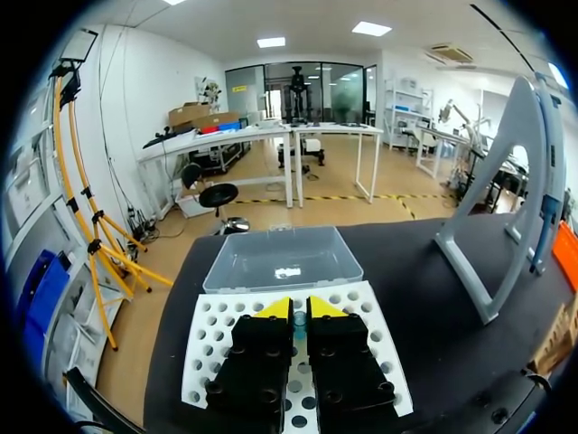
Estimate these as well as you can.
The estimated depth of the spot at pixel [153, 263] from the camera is 49 inches.
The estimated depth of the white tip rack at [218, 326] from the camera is 4 inches.
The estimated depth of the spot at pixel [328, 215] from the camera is 67 inches.
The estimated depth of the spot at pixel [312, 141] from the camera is 109 inches.
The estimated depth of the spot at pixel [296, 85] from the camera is 87 inches.
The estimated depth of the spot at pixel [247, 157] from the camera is 133 inches.
